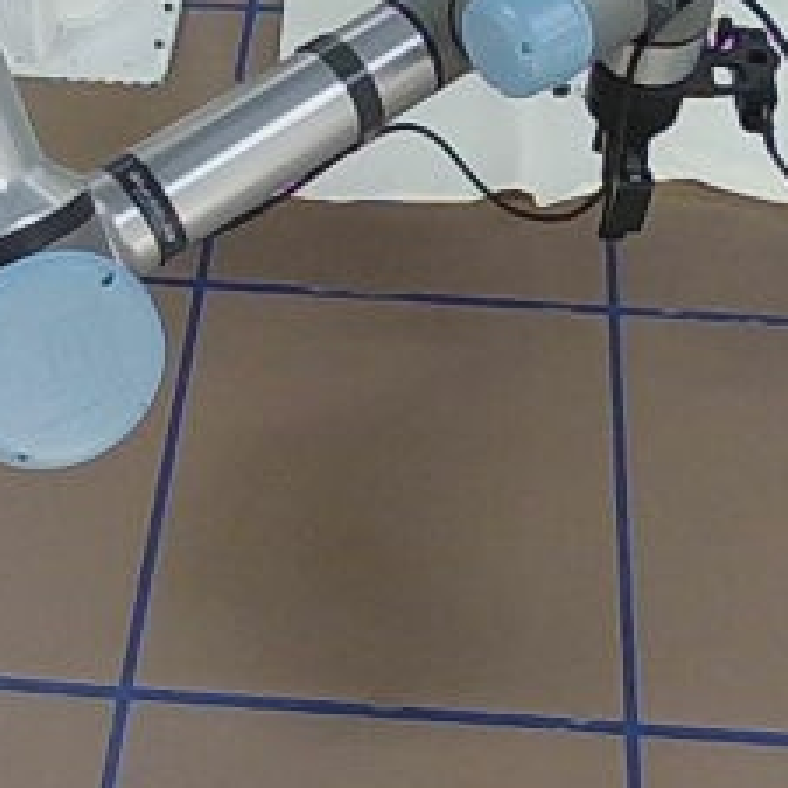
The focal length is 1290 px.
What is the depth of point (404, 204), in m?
1.31
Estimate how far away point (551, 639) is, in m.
1.05
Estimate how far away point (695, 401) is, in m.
1.18
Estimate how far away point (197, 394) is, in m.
1.19
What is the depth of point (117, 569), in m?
1.08
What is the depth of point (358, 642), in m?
1.04
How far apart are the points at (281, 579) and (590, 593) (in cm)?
25.5
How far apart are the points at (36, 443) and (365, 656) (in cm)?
46.2
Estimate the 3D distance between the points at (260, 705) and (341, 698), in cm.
6.3
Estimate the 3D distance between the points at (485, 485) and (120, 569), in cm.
31.9
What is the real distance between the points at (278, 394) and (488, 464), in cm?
20.2
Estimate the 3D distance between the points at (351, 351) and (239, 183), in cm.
38.3
